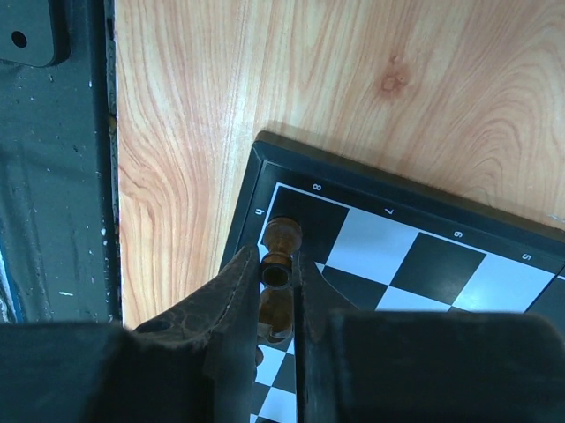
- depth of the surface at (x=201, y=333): 6.8 cm
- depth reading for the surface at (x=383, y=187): 15.6 cm
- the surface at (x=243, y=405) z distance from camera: 9.3 cm
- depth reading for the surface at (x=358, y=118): 15.8 cm
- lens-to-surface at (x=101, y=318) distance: 24.1 cm
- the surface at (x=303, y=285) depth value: 10.0 cm
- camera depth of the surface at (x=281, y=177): 15.8 cm
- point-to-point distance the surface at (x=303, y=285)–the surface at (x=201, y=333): 3.8 cm
